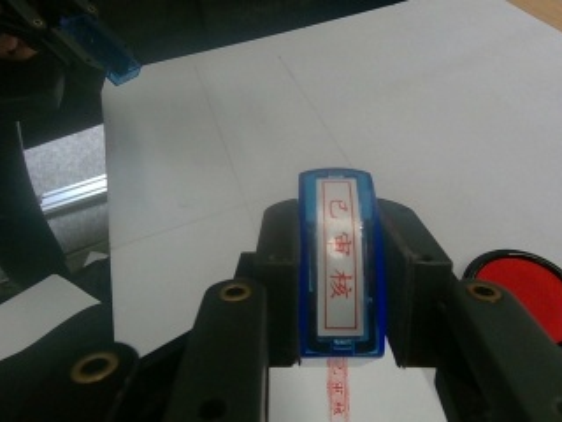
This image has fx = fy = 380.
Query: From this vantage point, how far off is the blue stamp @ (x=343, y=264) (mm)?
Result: 89 millimetres
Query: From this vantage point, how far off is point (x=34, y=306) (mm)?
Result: 317 millimetres
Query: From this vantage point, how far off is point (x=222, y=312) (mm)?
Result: 66 millimetres
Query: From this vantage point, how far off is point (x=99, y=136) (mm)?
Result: 1502 millimetres
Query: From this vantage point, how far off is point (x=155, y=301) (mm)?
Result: 261 millimetres
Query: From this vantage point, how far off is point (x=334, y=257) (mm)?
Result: 89 millimetres
